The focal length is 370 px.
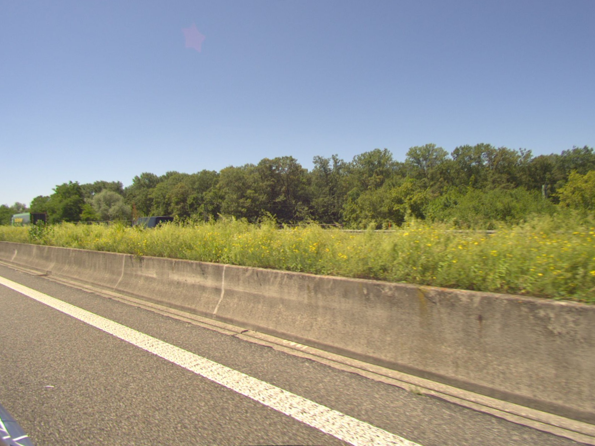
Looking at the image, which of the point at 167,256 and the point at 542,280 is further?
the point at 167,256

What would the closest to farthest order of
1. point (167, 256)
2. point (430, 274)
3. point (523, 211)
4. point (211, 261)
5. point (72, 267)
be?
point (430, 274)
point (211, 261)
point (167, 256)
point (72, 267)
point (523, 211)

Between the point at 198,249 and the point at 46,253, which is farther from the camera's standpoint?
the point at 46,253

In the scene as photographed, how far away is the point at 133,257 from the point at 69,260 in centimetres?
402

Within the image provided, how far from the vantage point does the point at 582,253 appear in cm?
350

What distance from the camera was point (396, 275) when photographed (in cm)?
440

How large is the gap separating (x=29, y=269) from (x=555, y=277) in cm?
1527

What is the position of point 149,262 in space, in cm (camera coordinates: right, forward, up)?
(-305, 752, -79)

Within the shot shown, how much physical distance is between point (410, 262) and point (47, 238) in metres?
13.8

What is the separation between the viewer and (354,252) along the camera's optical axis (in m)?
5.01

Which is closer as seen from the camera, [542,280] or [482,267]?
[542,280]

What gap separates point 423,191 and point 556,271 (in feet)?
103

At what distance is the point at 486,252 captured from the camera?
400 cm

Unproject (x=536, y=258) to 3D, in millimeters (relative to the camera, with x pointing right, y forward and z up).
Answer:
(2414, 3846, -347)

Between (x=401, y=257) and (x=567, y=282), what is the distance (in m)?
1.61

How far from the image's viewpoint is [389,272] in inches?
176

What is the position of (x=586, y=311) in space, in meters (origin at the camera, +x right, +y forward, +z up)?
(2.26, 3.00, -0.68)

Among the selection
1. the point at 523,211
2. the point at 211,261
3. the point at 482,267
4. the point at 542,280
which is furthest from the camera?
the point at 523,211

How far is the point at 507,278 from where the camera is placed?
369 centimetres

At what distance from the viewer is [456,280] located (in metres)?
3.84

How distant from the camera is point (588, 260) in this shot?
3.38 meters

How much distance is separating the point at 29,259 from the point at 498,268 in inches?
609

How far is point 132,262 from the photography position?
8.04 m
